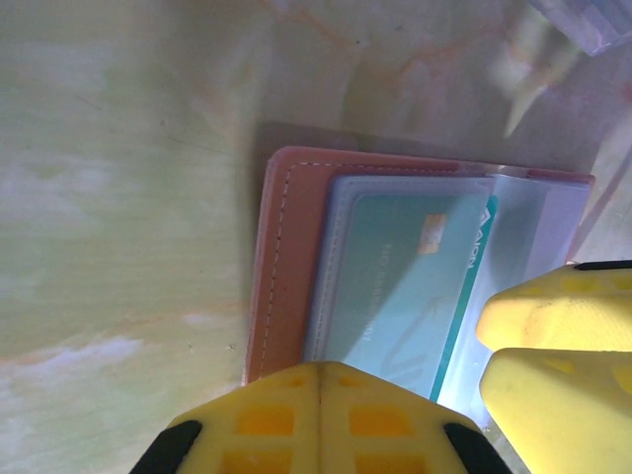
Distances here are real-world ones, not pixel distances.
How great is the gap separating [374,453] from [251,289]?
4.2cm

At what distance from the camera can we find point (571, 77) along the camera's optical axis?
0.137m

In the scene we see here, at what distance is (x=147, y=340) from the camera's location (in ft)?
0.249

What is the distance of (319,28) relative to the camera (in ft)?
0.246

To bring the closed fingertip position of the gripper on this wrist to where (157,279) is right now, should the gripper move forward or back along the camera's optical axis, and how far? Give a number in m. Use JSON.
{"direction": "back", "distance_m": 0.022}

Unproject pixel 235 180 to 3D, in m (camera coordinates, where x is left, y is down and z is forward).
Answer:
(0.016, -0.011, 0.075)

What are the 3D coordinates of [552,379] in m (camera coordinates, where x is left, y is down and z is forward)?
(-0.049, 0.030, 0.080)

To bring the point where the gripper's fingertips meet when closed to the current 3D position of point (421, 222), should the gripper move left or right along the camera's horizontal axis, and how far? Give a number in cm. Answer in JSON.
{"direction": "right", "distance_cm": 2.5}

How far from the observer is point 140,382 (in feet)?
0.256

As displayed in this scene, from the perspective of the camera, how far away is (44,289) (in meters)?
0.062

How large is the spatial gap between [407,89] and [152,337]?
0.261ft

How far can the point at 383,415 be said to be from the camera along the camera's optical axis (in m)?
0.070

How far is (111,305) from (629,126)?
0.751ft

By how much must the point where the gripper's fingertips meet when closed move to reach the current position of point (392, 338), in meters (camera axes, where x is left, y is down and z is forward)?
(-0.020, -0.002, 0.012)

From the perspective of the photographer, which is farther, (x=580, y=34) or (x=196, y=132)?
(x=580, y=34)

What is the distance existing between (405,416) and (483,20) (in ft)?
0.323

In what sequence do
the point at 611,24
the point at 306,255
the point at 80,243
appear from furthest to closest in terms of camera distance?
the point at 611,24 > the point at 306,255 > the point at 80,243

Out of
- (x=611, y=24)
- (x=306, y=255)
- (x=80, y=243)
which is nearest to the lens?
(x=80, y=243)

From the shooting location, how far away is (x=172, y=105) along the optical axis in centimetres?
6.4

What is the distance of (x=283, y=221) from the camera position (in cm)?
7.8

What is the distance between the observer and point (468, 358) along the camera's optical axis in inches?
5.72

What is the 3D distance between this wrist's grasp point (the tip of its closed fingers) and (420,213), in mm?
43

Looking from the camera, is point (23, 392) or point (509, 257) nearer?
point (23, 392)

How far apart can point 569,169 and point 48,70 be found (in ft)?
0.588

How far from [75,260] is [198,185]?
24mm

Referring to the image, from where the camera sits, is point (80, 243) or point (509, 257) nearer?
point (80, 243)

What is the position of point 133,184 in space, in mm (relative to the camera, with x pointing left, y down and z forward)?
(31, -9, 65)
